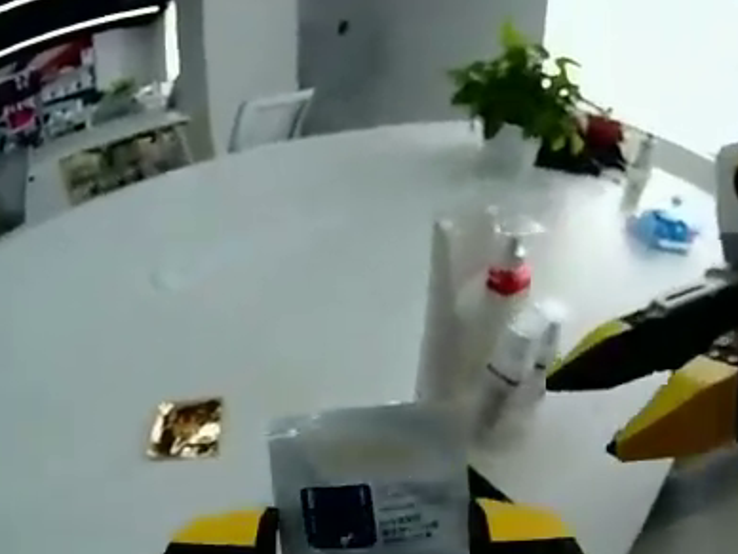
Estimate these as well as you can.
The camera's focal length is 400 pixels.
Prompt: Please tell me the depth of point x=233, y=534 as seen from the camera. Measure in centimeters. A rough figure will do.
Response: 8

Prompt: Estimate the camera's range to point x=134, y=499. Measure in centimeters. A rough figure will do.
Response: 24

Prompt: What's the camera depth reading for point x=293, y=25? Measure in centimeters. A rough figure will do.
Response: 240

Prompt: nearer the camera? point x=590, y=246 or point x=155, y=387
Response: point x=155, y=387

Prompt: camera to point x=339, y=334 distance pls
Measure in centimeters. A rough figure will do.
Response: 42

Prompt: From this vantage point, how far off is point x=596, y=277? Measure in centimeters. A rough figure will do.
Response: 54

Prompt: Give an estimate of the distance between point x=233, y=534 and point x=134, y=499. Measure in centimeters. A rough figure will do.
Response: 25

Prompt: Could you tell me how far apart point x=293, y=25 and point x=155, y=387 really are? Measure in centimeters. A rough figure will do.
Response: 281

